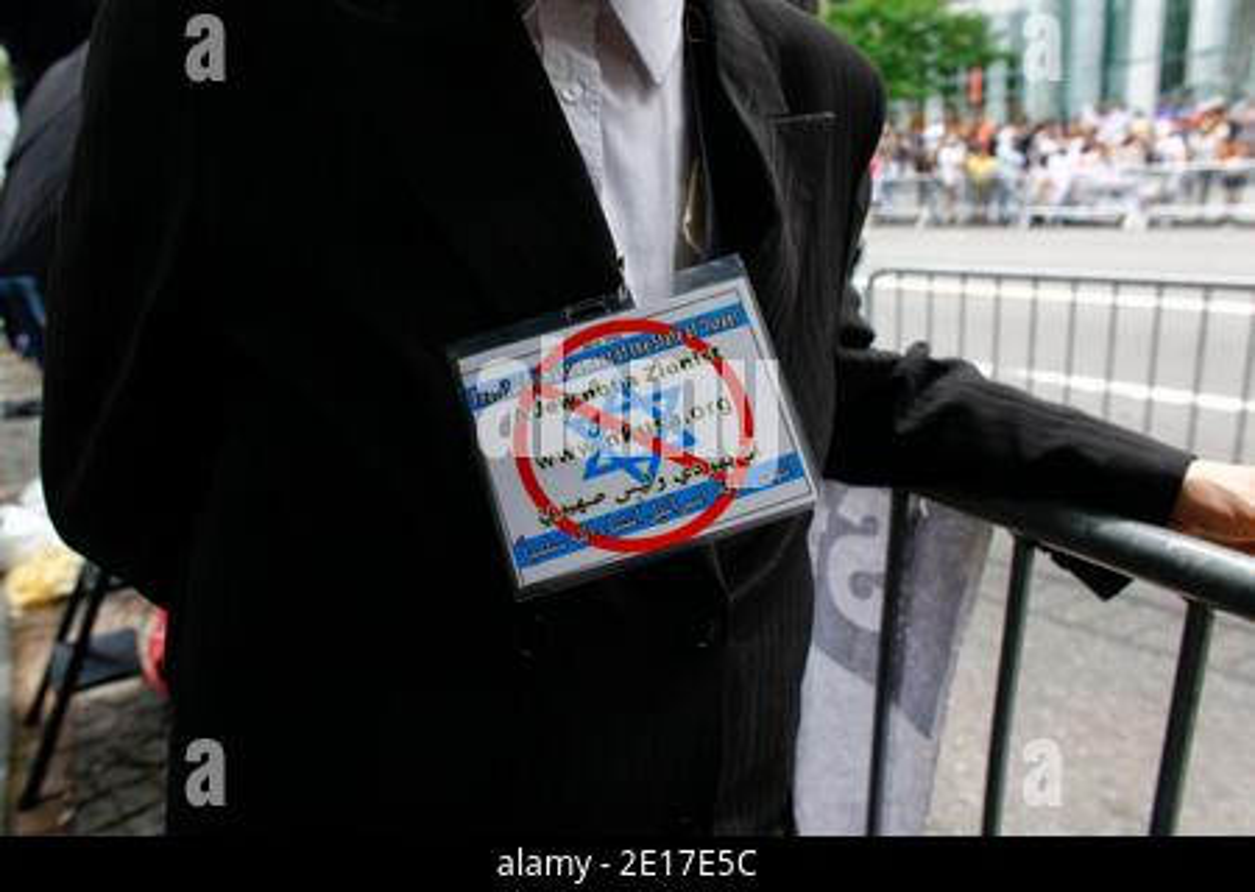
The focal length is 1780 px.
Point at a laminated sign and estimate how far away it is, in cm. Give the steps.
Pixel: (634, 430)
Endpoints: (486, 478), (782, 383)
Span in the image = sqrt((782 - 486)^2 + (478 - 383)^2) = 311 px
Physical span ≈ 16.0 cm
Distance = focal length * physical span / span in the image = 1780 * 16.0 / 311 = 91.6 cm
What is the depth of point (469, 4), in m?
0.885
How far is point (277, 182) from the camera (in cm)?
88.7
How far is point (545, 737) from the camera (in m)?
0.959
